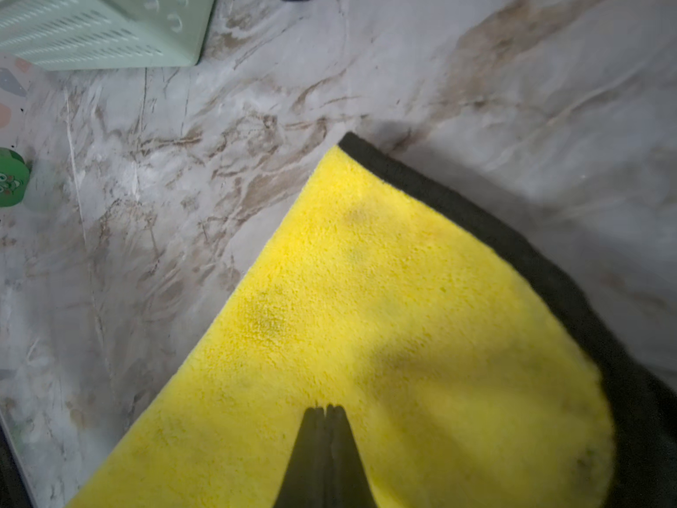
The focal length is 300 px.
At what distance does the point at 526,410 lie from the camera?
9.0 centimetres

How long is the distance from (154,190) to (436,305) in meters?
0.211

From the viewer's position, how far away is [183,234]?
0.191 m

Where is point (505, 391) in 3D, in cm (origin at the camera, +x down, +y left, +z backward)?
(3.9, -5.1, -9.3)

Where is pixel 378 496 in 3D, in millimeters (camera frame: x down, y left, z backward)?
(75, -13, -99)

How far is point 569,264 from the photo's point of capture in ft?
0.311

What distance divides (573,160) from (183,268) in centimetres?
20.0

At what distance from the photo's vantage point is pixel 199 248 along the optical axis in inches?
7.15

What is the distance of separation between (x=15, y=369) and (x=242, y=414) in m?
0.398

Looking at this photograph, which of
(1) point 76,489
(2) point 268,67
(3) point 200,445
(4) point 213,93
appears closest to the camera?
(3) point 200,445

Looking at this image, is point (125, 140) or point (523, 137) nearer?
point (523, 137)

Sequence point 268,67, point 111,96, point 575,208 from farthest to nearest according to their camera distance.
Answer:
point 111,96 > point 268,67 > point 575,208

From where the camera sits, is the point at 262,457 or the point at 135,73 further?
the point at 135,73

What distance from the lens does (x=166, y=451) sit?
12.5 cm

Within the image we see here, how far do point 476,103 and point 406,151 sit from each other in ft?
0.095

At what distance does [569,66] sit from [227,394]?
16.7cm

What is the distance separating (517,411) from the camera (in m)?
0.091

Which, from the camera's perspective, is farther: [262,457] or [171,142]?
[171,142]

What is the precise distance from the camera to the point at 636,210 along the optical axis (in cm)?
8.9

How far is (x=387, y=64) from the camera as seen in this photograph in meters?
0.131

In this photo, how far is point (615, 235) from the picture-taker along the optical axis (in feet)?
0.296

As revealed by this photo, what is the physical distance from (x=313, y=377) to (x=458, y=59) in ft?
0.419

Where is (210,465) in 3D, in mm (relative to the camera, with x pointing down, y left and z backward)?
(81, 53, -119)
